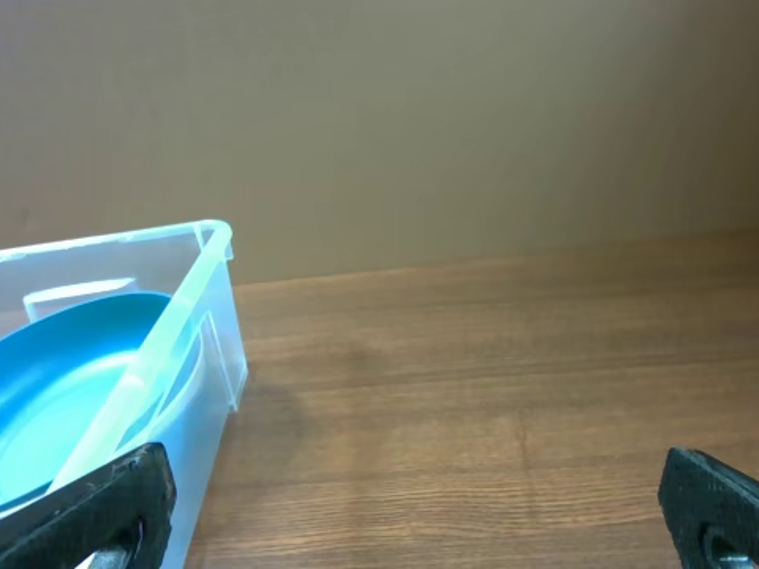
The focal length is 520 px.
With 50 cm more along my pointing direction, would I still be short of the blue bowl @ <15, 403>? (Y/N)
N

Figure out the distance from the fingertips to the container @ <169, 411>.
25.4 cm

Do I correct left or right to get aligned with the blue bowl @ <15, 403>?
Left

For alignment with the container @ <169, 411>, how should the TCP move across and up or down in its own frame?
Left by 15.2 cm / down by 12.0 cm

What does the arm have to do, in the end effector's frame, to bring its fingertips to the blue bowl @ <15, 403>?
Left by 31.8 cm / down by 17.3 cm / forward by 23.9 cm

